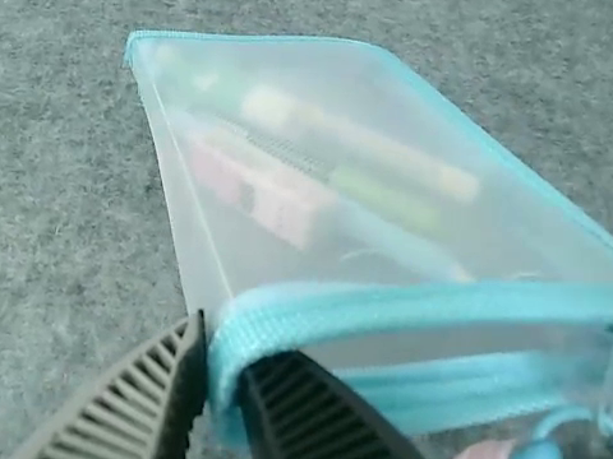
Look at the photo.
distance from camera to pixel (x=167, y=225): 23.2 cm
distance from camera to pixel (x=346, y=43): 30.2 cm
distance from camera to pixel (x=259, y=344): 11.1 cm
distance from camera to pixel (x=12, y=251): 21.4 cm
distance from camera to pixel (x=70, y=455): 8.4 cm
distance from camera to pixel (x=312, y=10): 33.1 cm
